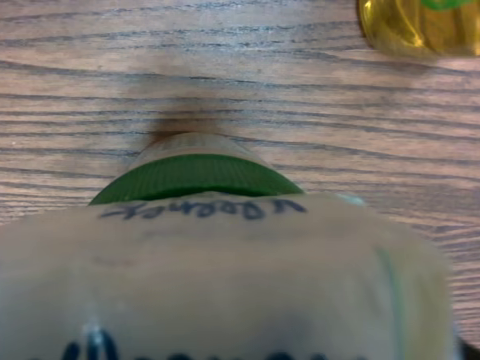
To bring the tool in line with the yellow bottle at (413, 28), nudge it right.
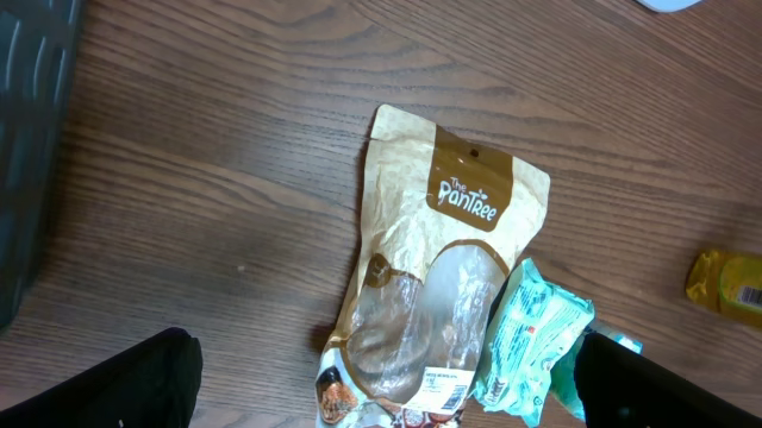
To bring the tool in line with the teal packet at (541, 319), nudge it right.
